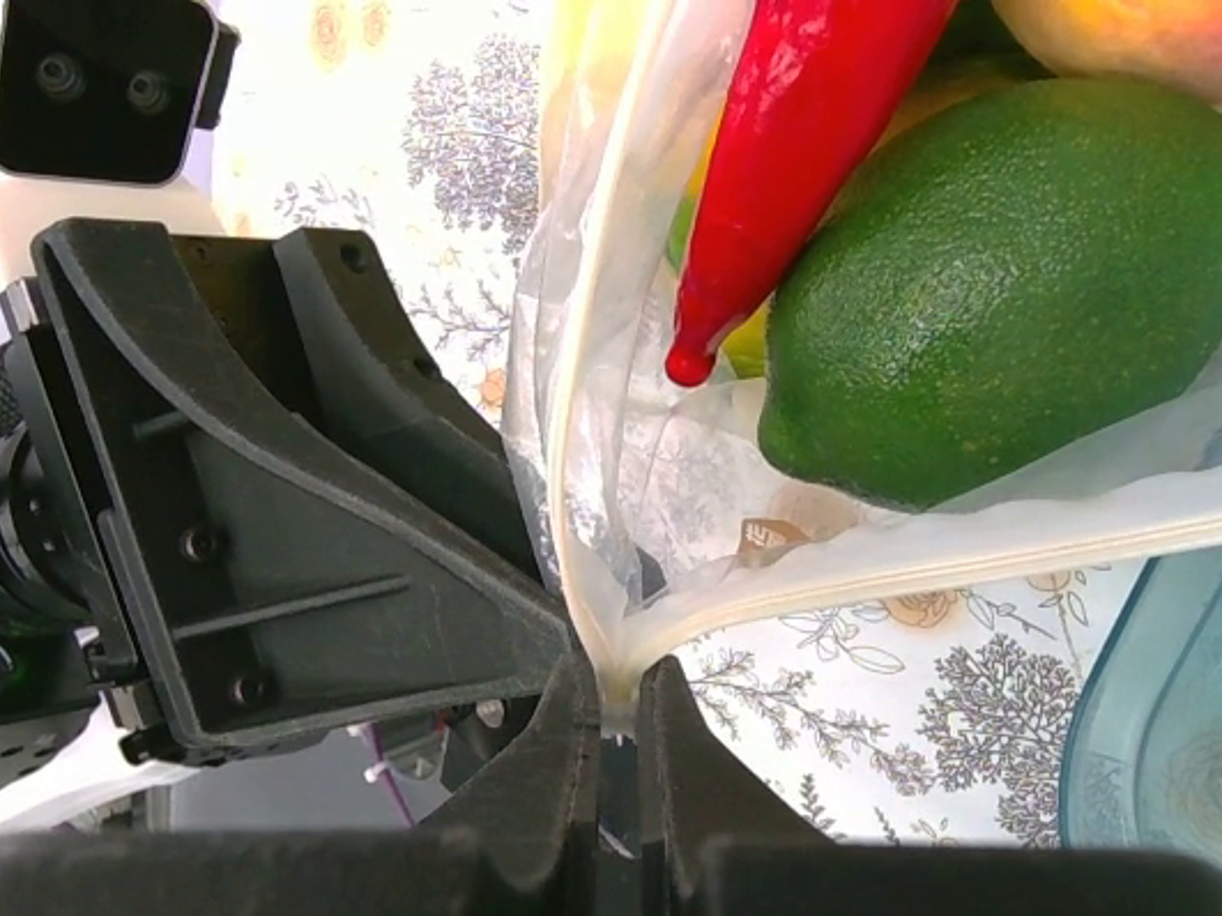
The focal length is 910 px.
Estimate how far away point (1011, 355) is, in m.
0.128
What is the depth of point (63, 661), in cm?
25.4
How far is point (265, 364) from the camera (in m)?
0.181
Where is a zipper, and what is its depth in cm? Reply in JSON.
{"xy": [1002, 562], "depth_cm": 12.0}
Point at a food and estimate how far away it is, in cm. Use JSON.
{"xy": [1002, 277], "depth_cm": 12.7}
